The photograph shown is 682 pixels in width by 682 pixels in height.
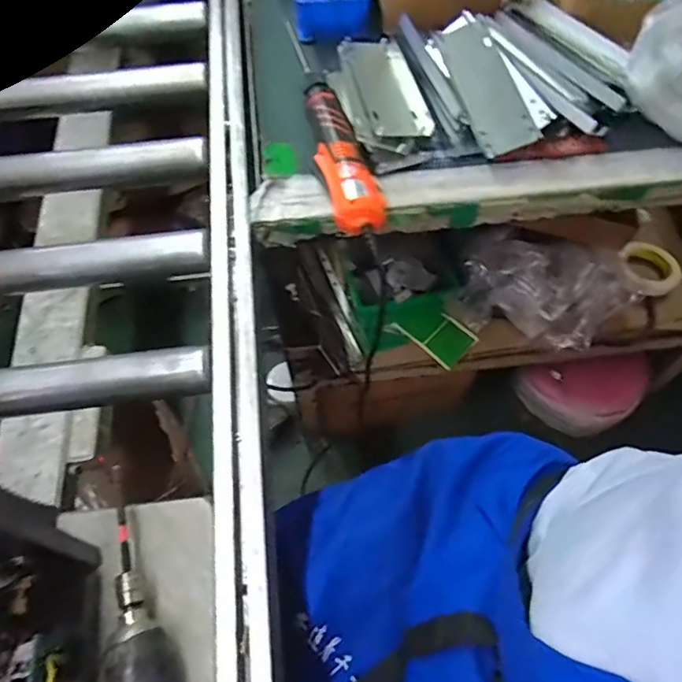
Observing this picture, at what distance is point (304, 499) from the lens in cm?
56.4

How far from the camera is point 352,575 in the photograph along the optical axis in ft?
1.562

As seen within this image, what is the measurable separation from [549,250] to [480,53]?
1.296ft

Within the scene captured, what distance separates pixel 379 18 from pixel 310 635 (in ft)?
2.375

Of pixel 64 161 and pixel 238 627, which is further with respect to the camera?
pixel 64 161

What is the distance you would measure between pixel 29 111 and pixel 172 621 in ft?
2.372

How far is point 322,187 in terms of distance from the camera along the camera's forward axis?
1.820 ft

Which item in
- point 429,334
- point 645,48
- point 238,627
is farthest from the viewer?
point 429,334

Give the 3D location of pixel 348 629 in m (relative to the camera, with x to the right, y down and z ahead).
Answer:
(0.007, 0.265, 0.487)

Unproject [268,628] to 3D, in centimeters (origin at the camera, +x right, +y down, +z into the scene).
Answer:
(-5.4, 21.4, 39.5)

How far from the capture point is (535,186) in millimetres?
574

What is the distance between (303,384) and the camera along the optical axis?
2.891ft

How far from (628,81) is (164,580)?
67.5 centimetres

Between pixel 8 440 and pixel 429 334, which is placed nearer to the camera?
pixel 8 440

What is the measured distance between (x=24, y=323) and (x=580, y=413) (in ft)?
3.325

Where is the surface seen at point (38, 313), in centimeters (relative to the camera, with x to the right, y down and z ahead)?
(-45.3, -4.2, 79.6)

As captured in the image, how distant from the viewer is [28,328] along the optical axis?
0.786 m

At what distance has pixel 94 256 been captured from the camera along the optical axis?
56.7cm

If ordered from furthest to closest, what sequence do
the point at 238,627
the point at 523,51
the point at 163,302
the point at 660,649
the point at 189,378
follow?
the point at 163,302, the point at 523,51, the point at 189,378, the point at 238,627, the point at 660,649

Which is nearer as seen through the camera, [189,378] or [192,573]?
[192,573]

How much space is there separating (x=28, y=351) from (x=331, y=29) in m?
0.610

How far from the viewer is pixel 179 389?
1.680 ft

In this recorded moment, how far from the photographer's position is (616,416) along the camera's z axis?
3.421 ft
